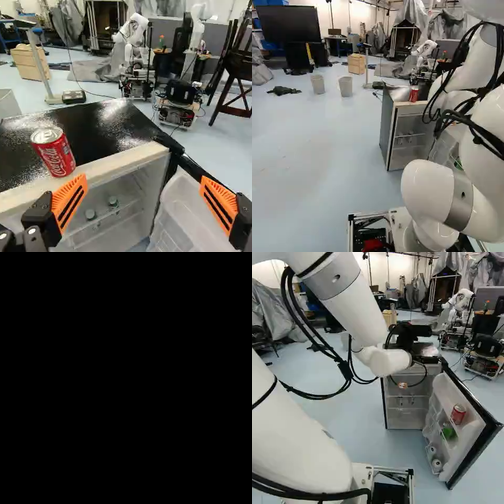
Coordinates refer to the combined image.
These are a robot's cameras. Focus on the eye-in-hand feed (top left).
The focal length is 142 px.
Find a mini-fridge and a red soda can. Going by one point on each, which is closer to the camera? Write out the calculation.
Mini-fridge: at (128, 126), depth ≈ 48.8 cm
Red soda can: at (53, 152), depth ≈ 27.2 cm
Comparison: 27.2 < 48.8
Closer: red soda can
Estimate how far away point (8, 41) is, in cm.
461.9
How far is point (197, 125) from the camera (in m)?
2.039
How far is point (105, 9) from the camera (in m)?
4.031
